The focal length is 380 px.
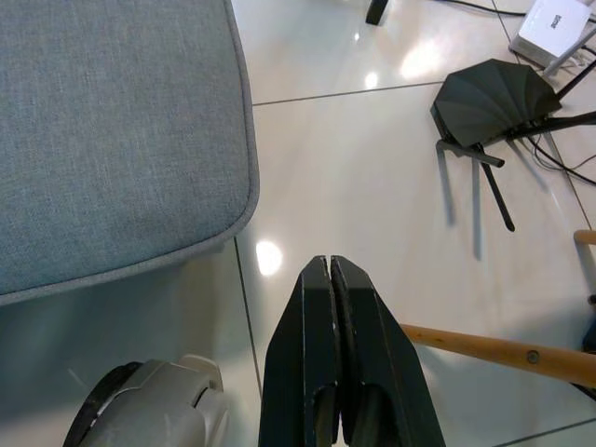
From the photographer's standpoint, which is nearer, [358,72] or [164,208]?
[164,208]

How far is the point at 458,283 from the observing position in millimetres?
589

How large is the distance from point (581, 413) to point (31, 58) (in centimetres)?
75.4

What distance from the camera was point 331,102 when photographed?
64.2cm

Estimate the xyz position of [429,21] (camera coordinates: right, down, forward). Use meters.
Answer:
(0.256, -0.387, 0.731)

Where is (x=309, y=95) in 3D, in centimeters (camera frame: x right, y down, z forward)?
(2.0, -21.3, 64.0)

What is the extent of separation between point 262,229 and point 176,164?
0.385 meters

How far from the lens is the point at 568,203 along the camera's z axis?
0.664 meters

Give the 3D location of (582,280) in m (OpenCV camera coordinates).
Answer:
(0.470, 0.098, 0.623)

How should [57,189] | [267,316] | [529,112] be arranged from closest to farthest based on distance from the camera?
[57,189] → [267,316] → [529,112]

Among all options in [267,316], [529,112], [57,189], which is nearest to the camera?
[57,189]

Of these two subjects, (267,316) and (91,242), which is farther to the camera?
(267,316)

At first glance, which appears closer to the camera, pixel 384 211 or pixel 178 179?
pixel 178 179

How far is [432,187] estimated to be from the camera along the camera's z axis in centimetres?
62.9

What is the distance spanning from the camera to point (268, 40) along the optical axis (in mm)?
661

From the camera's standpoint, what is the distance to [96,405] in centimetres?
25.4

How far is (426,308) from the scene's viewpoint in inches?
22.33

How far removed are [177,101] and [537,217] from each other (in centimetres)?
66.0

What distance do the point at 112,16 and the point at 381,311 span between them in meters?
0.207

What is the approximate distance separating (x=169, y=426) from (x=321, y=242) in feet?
1.216

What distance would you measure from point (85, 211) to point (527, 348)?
39.6 cm

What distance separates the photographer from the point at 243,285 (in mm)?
545

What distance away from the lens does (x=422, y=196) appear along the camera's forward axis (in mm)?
621
